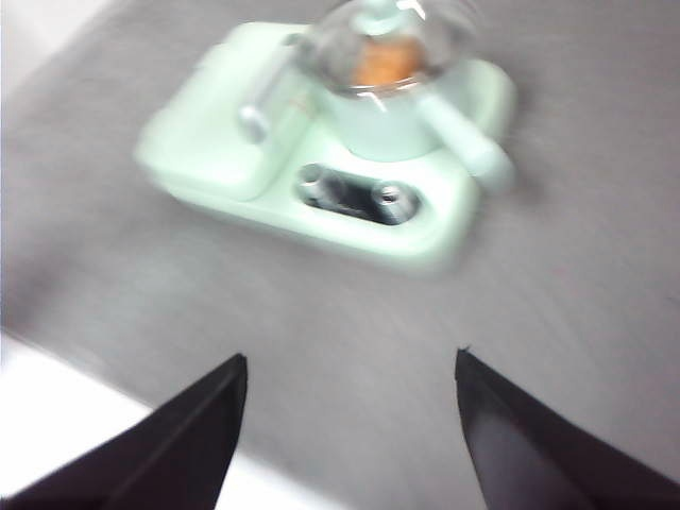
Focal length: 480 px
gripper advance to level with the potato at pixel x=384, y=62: 38.1 centimeters
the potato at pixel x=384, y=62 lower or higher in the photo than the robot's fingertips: higher
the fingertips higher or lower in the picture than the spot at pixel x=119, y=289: lower
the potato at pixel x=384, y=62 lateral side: right
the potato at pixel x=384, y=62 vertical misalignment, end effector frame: 7.6 centimeters up
